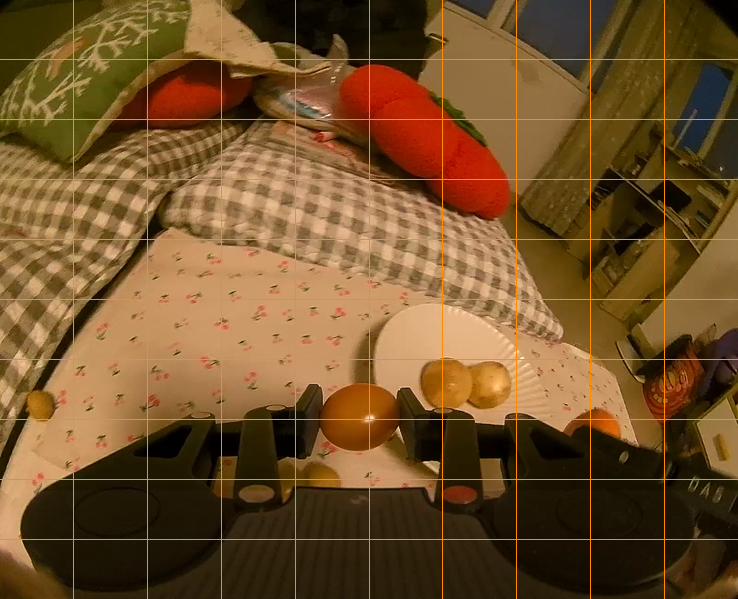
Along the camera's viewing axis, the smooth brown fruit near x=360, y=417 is 5.1 inches out.
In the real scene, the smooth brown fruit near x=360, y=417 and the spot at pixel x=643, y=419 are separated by 65.7 inches, point to point.
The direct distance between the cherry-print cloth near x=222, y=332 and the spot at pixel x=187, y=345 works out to 1.5 inches.
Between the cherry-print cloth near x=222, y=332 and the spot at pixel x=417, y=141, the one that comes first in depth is the cherry-print cloth near x=222, y=332.
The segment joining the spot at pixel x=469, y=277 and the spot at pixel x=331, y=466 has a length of 12.4 inches.
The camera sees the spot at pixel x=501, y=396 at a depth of 12.9 inches.
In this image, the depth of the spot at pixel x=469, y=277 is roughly 18.0 inches.
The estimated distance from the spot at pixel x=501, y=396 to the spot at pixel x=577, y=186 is 87.9 inches.
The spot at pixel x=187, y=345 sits 11.4 inches from the camera.
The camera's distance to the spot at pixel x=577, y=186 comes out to 73.1 inches.
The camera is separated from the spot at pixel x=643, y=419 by 43.3 inches.
